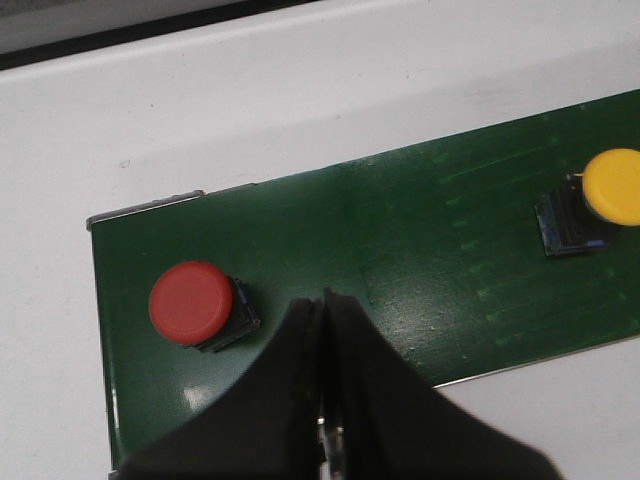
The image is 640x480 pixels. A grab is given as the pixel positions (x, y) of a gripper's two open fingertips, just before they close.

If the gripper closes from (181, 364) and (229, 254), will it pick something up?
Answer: Yes

